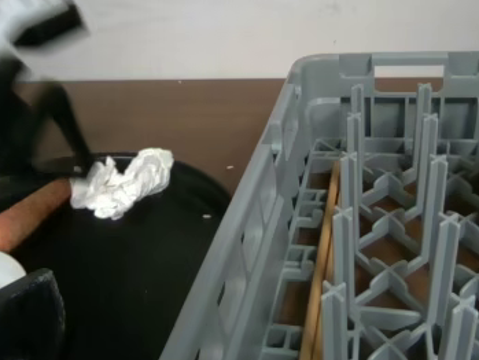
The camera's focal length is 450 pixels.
Am I, at my fingertips, closer than 50 centimetres to the white tissue at [106, 194]? -> Yes.
The gripper tips — how far from the carrot at [8, 228]? -> ~34.3 centimetres.
